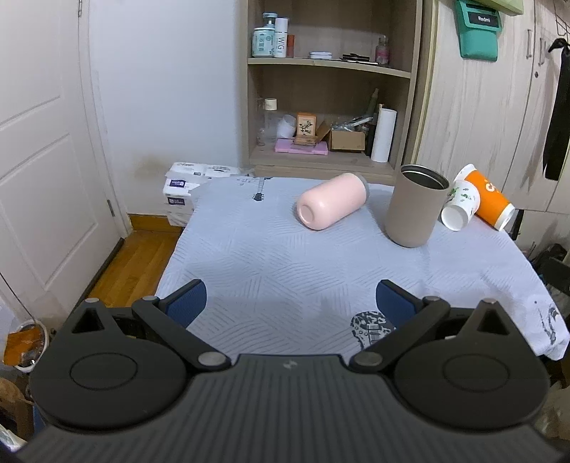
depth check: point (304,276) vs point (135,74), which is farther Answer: point (135,74)
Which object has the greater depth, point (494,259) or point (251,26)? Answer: point (251,26)
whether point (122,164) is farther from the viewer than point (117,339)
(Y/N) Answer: Y
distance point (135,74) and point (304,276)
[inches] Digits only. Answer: 47.7
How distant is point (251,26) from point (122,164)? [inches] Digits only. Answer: 40.8
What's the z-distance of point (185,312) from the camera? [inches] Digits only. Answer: 4.4
